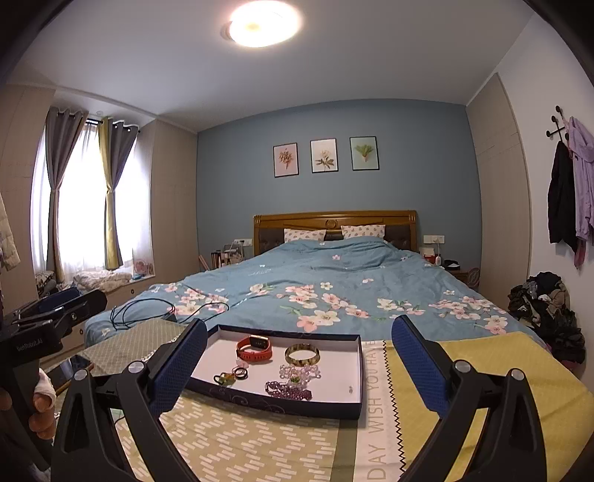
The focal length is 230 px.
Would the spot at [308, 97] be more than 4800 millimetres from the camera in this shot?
nope
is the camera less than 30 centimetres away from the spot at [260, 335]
nope
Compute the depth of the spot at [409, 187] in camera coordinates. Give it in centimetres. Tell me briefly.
Seen from the camera, the spot at [409, 187] lies at a depth of 217.5 centimetres.
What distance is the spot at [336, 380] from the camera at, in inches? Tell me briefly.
The camera is separated from the spot at [336, 380] by 12.2 inches.
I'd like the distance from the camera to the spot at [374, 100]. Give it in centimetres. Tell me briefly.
The spot at [374, 100] appears at a camera distance of 211.8 centimetres.
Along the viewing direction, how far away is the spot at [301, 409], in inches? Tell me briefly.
The spot at [301, 409] lies at roughly 9.3 inches from the camera.
